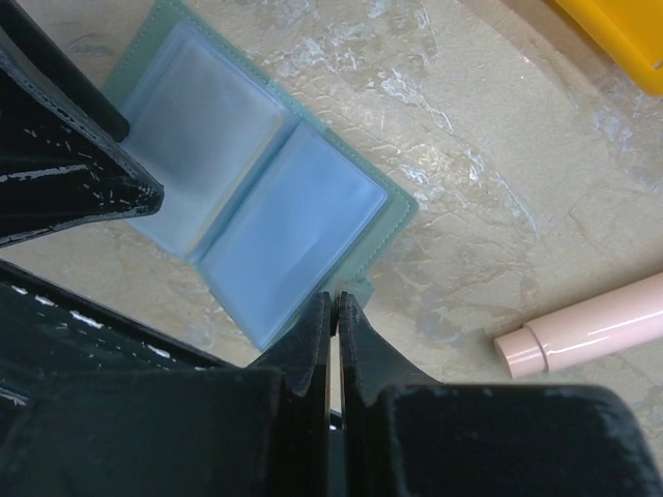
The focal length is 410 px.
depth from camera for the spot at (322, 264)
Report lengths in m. About 0.175 m.
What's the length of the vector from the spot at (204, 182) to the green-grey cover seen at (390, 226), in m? About 0.090 m.
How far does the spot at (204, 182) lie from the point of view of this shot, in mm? 192 mm from the camera.
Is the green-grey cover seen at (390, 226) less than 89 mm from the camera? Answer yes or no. no
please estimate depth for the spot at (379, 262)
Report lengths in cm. Roughly 23.1 cm.
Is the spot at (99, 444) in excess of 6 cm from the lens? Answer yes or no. no
